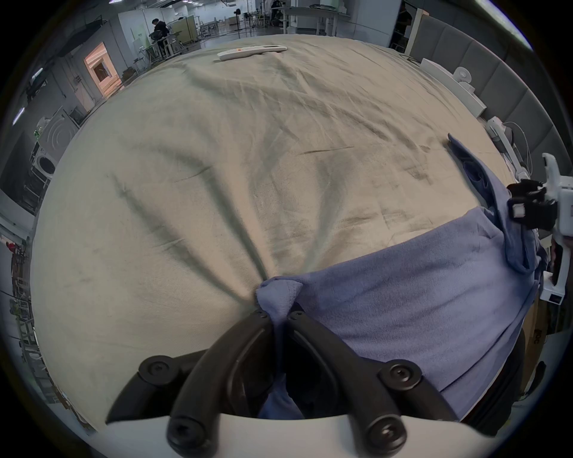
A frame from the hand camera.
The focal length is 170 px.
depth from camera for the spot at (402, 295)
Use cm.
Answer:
10.2cm.
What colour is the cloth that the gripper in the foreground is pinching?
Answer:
Bluish purple
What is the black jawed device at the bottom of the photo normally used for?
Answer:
Gripping and holding objects
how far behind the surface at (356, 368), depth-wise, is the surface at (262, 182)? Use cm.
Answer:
6.3cm.
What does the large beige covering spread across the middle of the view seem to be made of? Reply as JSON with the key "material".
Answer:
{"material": "fabric"}
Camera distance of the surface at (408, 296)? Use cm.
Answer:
10.1cm.
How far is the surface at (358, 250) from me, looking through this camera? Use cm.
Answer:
10.0cm.
